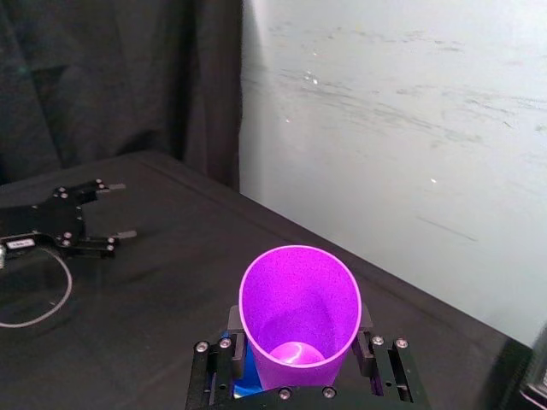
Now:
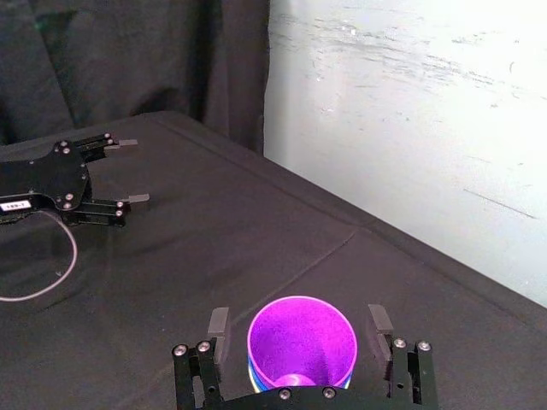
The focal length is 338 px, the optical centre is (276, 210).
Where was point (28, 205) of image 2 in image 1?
[32, 243]
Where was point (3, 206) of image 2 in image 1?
[10, 244]
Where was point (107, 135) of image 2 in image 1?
[98, 180]
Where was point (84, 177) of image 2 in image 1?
[79, 217]
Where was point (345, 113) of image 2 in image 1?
[312, 150]
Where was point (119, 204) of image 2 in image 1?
[110, 240]
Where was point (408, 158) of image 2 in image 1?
[368, 190]
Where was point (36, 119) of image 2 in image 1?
[26, 161]
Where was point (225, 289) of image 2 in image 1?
[202, 311]
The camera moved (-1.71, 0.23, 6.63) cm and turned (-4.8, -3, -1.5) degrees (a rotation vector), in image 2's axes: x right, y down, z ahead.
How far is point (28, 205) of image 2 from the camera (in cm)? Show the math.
Match in image 1: (32, 243)
Lens distortion: small
Without the rotation = (32, 243) rotated by (4.8, 3, 1.5) degrees = (58, 208)
Shift in x = 58 - 28 = 30 px
Pixels from centre = 58 - 276 = -218 px
Depth = (focal length * move right - pixels from centre * move ahead) / shift = (338 * (-1.71) - (-218) * 6.63) / 30 = (-577.98 - (-1445.34)) / 30 = 867.36 / 30 = 28.9 cm
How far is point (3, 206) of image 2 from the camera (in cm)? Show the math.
Match in image 1: (10, 244)
Lens distortion: small
Without the rotation = (10, 244) rotated by (4.8, 3, 1.5) degrees = (38, 208)
Shift in x = 38 - 3 = 35 px
Pixels from centre = 38 - 276 = -238 px
Depth = (focal length * move right - pixels from centre * move ahead) / shift = (338 * (-1.71) - (-238) * 6.63) / 35 = (-577.98 - (-1577.94)) / 35 = 999.96 / 35 = 28.6 cm
